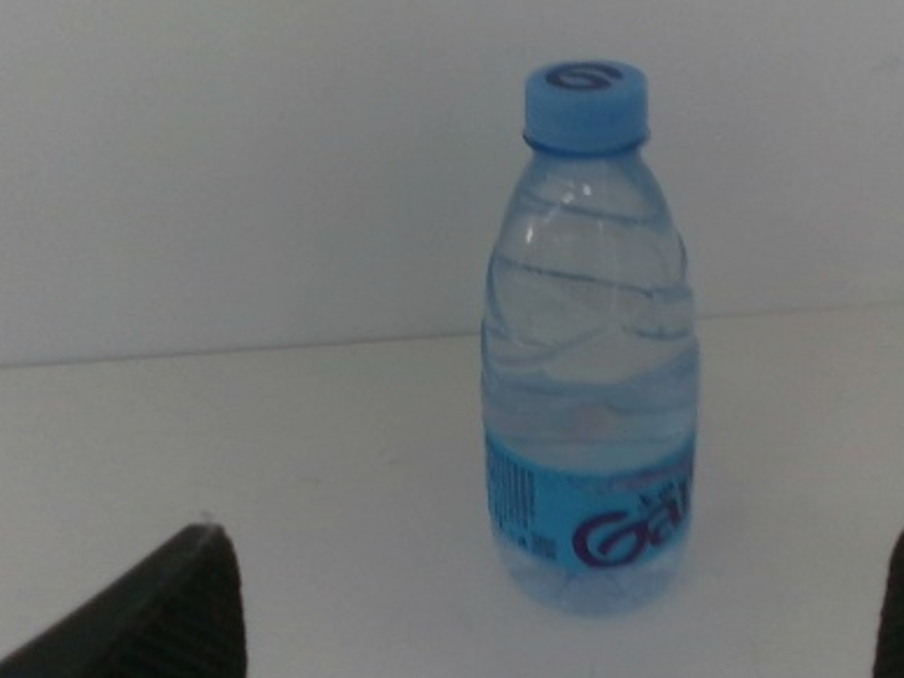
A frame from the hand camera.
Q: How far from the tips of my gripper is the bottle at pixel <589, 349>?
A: 17.2 cm.
